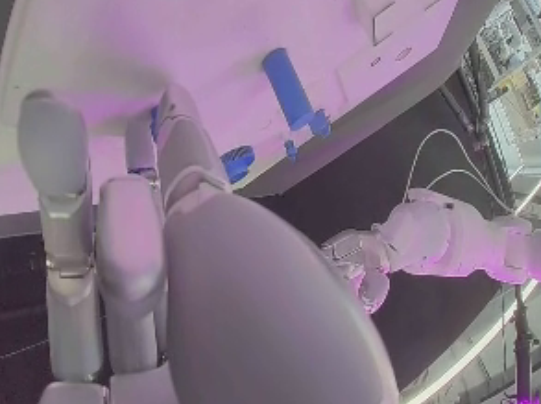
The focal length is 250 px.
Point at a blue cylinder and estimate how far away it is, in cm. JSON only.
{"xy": [279, 69], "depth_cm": 13.8}
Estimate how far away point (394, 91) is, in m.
0.38
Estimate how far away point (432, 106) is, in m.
0.62
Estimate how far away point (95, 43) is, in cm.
8.6
